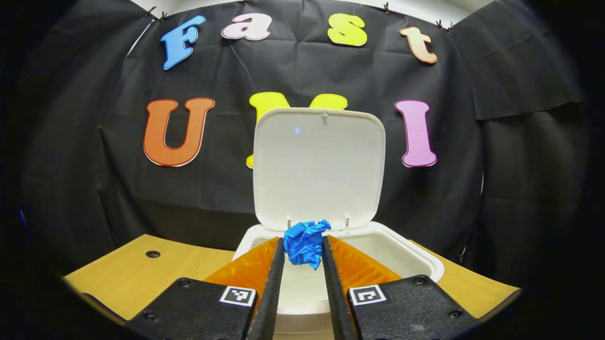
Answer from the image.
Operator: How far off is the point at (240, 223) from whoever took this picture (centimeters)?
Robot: about 59.3 cm
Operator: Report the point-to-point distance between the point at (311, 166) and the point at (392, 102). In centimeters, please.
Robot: about 60.1 cm
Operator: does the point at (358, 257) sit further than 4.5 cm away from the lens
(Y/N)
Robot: Y
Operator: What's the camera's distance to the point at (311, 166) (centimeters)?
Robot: about 25.9 cm
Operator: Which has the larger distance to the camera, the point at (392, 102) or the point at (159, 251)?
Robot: the point at (392, 102)
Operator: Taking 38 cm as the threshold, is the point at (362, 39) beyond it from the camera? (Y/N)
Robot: Y
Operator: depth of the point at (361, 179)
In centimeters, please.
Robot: about 26.8 cm
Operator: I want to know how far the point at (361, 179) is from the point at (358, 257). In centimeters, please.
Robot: about 17.3 cm
